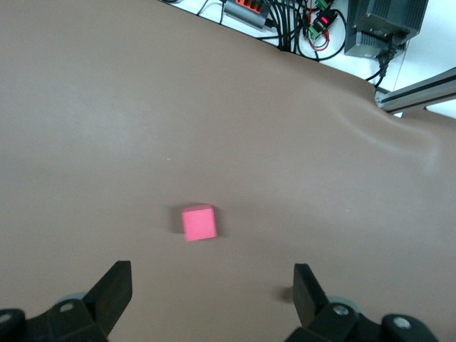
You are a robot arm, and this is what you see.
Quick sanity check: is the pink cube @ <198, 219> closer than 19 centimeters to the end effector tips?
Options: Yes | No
No
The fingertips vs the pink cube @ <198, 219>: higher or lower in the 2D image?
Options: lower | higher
lower
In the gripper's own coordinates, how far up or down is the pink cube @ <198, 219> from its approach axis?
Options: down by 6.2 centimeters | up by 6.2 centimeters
down by 6.2 centimeters
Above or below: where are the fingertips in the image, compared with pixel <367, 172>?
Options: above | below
below
